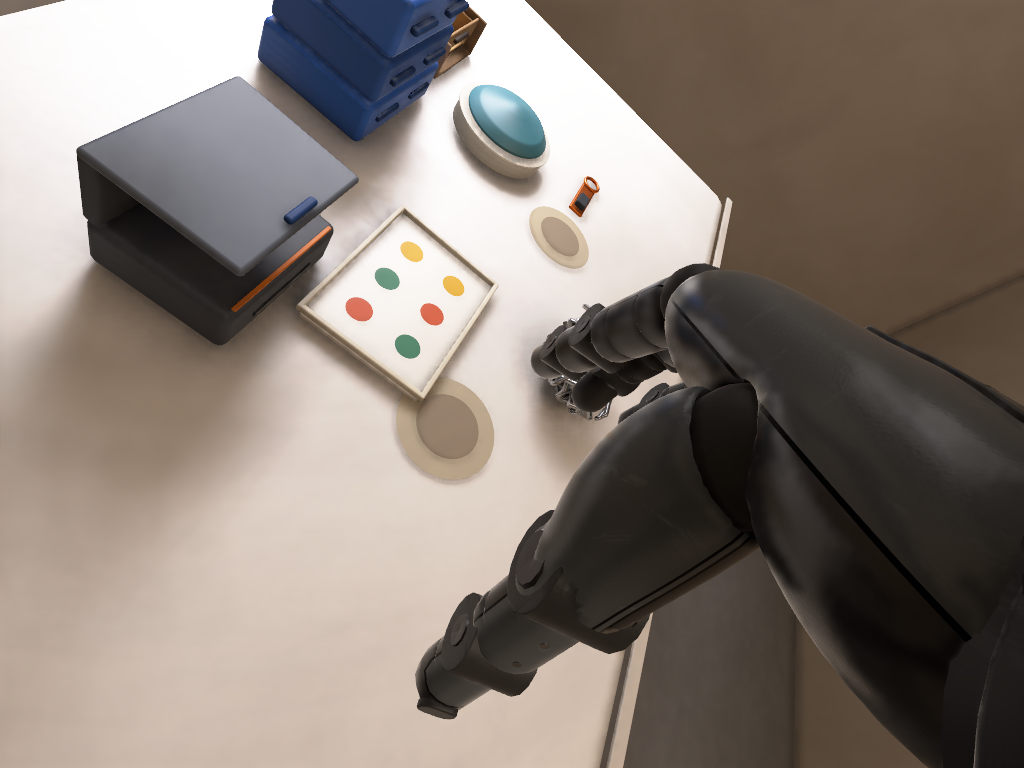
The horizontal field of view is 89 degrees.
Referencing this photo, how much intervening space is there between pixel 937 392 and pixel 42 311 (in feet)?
1.68

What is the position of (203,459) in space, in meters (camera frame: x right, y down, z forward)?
(-0.237, 0.058, 0.401)

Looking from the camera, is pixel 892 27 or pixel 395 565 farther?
pixel 892 27

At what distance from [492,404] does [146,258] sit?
334 millimetres

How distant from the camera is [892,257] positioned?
2.12 metres

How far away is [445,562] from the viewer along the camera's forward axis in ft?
1.55

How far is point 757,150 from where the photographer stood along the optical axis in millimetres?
2033

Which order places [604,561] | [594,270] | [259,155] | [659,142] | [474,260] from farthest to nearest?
1. [659,142]
2. [594,270]
3. [474,260]
4. [259,155]
5. [604,561]

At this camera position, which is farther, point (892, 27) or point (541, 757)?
point (892, 27)

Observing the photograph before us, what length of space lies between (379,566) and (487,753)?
0.571 ft

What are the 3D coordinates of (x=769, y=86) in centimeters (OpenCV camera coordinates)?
(92.4, -106.8, 187.8)

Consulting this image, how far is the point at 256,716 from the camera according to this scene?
0.35 m

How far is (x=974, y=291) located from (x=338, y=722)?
2.70m

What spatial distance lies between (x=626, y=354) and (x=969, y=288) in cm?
267.6

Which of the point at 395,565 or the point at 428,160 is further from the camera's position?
the point at 428,160

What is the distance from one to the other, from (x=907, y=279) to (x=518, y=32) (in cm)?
202.4

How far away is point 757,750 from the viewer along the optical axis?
4.963 feet

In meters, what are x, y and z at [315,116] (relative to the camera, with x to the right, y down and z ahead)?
(-0.229, -0.312, 0.610)

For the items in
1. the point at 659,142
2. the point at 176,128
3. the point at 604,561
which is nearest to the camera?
the point at 604,561

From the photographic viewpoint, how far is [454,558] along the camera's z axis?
479mm

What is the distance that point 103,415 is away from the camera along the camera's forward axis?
37.8cm

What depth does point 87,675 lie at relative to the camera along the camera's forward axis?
0.32 meters

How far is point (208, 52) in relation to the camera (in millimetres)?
564
